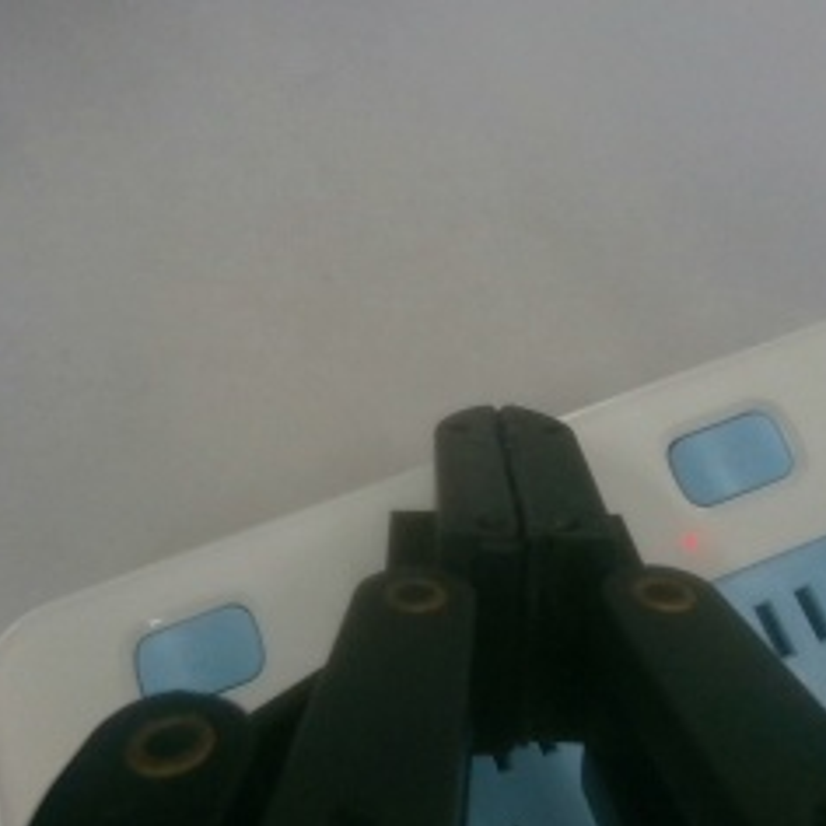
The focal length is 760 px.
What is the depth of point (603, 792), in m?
0.072
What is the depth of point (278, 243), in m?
0.163
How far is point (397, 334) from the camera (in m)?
0.156
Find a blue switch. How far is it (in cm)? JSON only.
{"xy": [726, 460], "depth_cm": 11.5}
